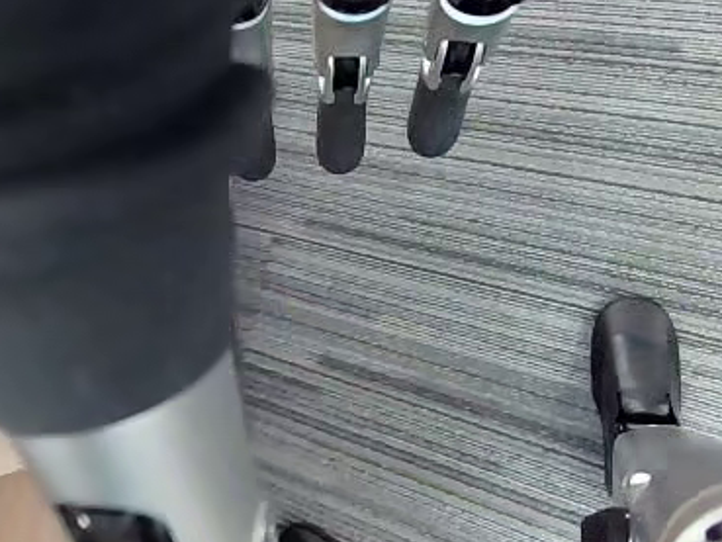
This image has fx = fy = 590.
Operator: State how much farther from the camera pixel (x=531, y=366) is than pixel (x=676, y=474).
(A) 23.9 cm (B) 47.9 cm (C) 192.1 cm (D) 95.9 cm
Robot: A
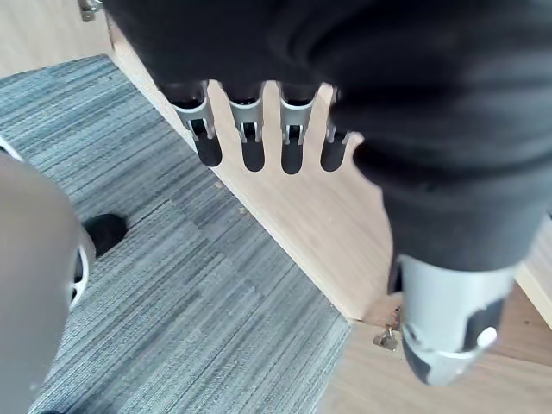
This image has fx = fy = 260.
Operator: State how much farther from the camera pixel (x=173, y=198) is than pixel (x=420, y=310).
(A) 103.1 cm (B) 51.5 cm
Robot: B
